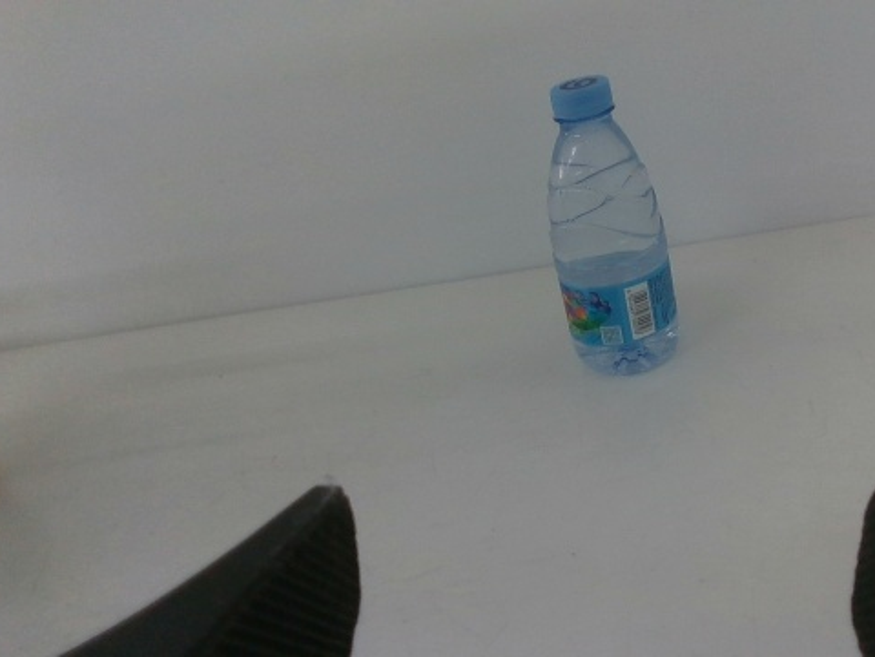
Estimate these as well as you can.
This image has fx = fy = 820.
### Teleop here, how wide is the bottle so I can set the jaws?
0.062 m

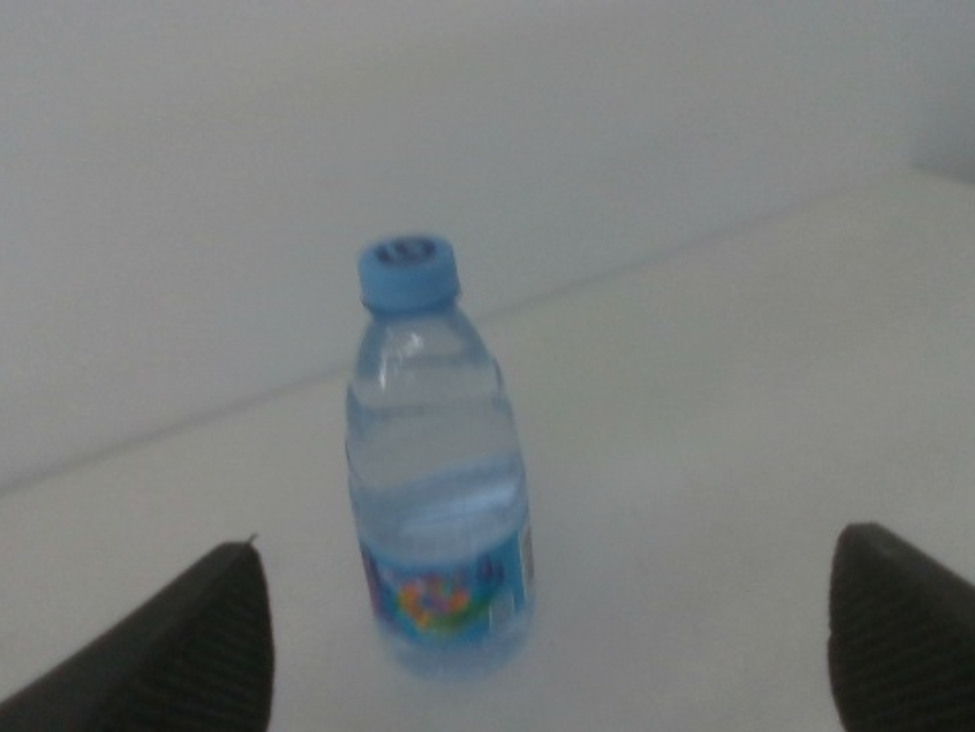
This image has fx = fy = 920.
### Teleop here, how wide is the blue cap so I can set the jaws?
0.031 m

